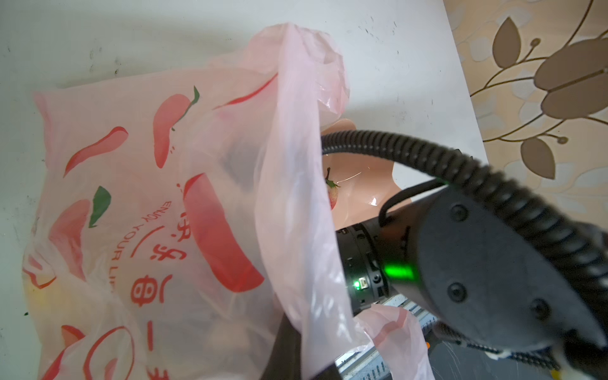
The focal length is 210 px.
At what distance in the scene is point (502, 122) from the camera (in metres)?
0.605

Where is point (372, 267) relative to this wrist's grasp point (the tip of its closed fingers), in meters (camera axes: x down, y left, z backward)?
(-0.001, -0.048, -0.052)

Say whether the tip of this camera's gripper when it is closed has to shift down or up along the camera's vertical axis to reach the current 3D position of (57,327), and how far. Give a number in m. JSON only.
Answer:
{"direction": "down", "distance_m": 0.038}

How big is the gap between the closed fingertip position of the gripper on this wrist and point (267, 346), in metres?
0.022

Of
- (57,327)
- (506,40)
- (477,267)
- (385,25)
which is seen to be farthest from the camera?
(506,40)

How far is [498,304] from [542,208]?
37 millimetres

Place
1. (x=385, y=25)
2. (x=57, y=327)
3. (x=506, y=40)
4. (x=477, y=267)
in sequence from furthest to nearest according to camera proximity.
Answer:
1. (x=506, y=40)
2. (x=385, y=25)
3. (x=57, y=327)
4. (x=477, y=267)

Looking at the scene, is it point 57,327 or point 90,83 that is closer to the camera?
point 57,327

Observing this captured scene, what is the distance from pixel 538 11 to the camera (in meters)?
0.498

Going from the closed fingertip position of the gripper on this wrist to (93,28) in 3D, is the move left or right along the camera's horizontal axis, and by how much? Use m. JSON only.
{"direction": "left", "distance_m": 0.272}

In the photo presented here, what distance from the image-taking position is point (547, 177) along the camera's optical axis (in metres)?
0.559

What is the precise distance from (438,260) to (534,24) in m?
0.765

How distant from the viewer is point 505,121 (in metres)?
0.600

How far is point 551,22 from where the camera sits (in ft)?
1.597

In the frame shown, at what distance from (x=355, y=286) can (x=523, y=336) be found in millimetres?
84

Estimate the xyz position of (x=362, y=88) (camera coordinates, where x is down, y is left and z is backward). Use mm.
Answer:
(-197, -122, -444)

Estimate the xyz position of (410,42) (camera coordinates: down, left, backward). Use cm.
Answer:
(-34.1, -26.5, -52.7)

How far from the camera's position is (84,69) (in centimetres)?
26.5

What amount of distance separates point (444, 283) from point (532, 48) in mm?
760

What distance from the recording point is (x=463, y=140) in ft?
1.871

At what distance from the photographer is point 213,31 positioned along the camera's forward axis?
0.334m

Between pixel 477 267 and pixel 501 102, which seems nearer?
pixel 477 267

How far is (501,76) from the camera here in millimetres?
581

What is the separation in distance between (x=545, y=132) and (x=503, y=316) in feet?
2.424

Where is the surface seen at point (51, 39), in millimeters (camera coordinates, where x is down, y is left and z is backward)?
(-171, 306, -257)

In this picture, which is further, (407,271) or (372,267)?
(372,267)

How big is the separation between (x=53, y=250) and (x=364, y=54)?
1.763 feet
